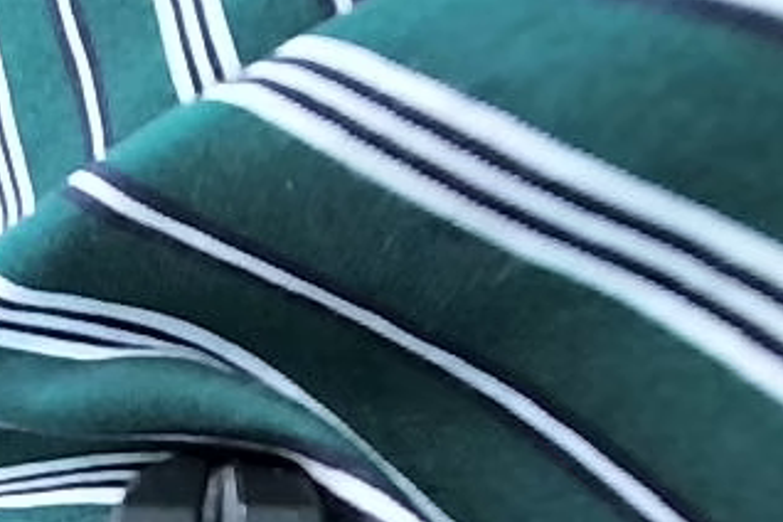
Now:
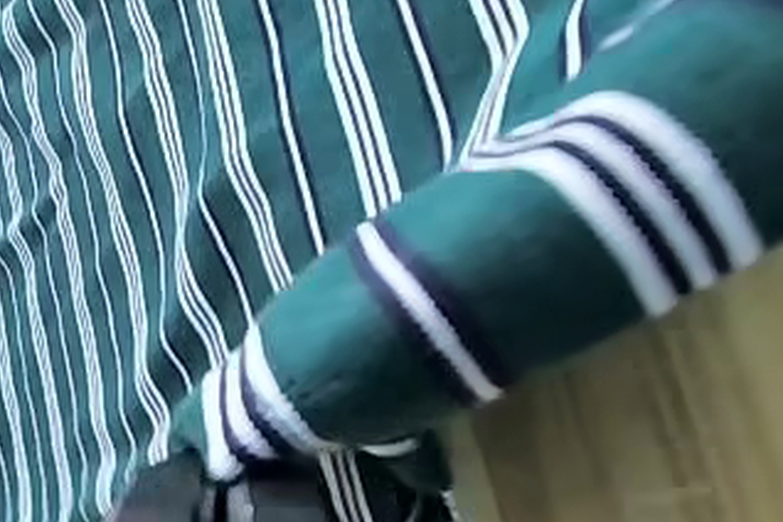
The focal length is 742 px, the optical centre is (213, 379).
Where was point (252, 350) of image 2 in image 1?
moved
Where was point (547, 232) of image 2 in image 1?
moved
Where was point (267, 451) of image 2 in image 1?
moved
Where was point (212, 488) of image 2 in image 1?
on the gripper
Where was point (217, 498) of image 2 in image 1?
on the gripper
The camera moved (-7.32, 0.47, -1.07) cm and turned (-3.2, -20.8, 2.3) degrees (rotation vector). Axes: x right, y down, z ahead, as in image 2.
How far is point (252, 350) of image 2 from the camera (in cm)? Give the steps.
Match in image 1: it moved, so can't triangulate
Estimated depth ≈ 8.3 cm
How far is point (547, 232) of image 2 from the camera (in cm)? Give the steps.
Match in image 1: it moved, so can't triangulate
Estimated depth ≈ 7.2 cm
